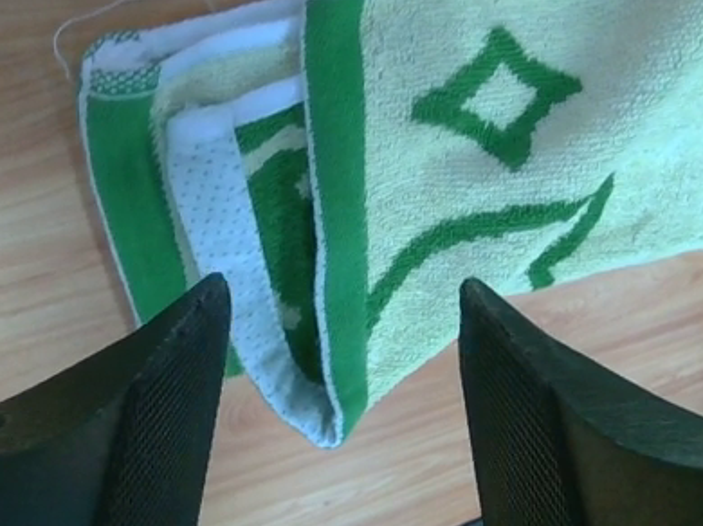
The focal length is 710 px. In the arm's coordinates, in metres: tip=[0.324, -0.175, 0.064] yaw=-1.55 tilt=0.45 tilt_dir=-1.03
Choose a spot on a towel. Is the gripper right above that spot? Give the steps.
Towel: at (541, 112)
Where the gripper would land: (289, 204)
Offset right in the picture ≈ 0.067 m
Offset up in the picture ≈ 0.016 m
Picture right, in the arm's axes = (cos(yaw), sin(yaw)) = (cos(-1.55), sin(-1.55)) = (0.021, -1.000)
Picture up, in the arm's axes = (-sin(yaw), cos(yaw)) = (1.000, 0.021)
Move = offset right × picture right + offset up × picture up = 0.067 × (0.021, -1.000) + 0.016 × (1.000, 0.021) = (0.017, -0.067) m
Target = tip + move = (0.324, -0.175) + (0.017, -0.067) = (0.341, -0.242) m
Distance to move = √(0.017² + (-0.067)²) = 0.069 m
Lined up (within 0.02 m)? 0.069 ≥ 0.02, so no
